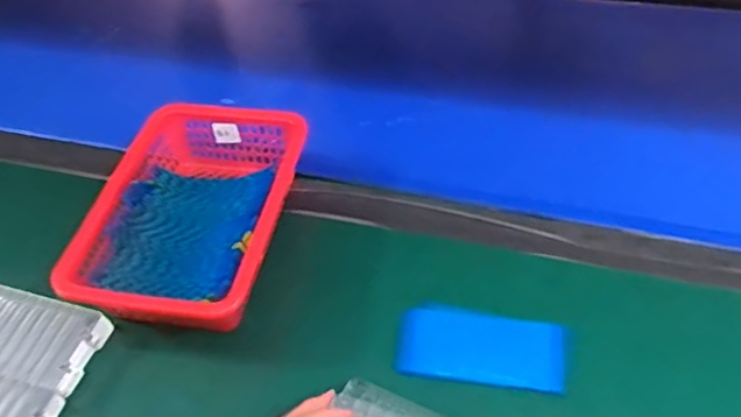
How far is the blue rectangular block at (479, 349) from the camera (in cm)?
50.8
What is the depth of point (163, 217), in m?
0.536
